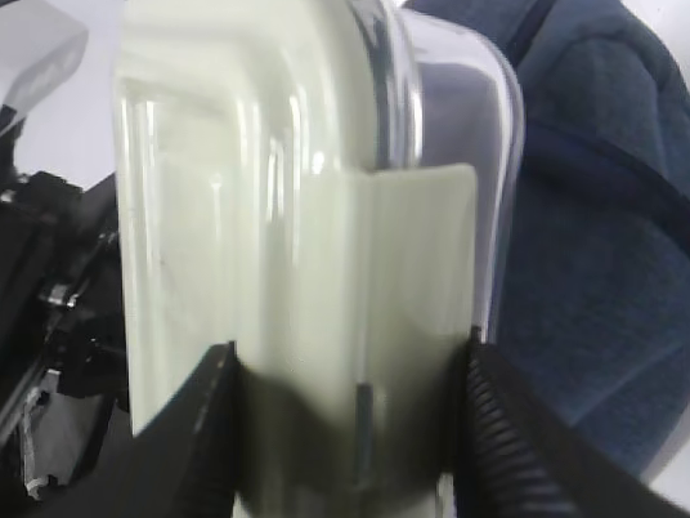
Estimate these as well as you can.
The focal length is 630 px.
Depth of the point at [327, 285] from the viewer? 95 millimeters.
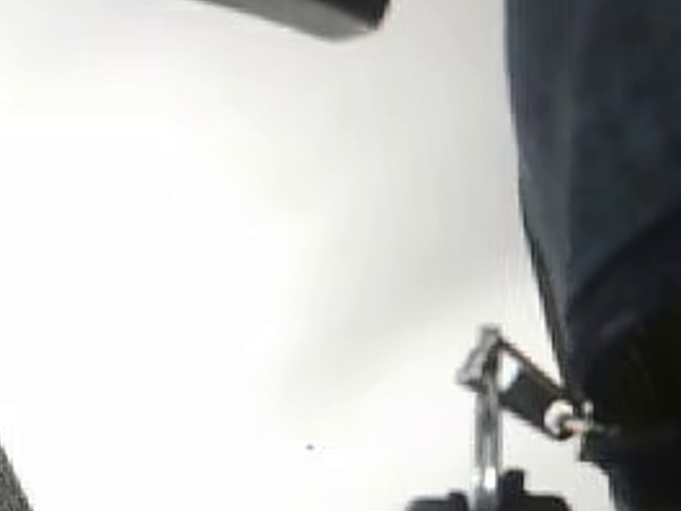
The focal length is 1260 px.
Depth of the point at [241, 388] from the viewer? 297 millimeters.
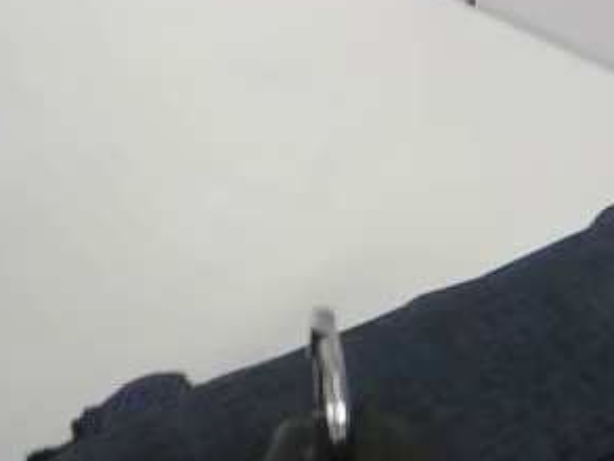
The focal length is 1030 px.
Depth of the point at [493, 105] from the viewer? 556 millimeters.
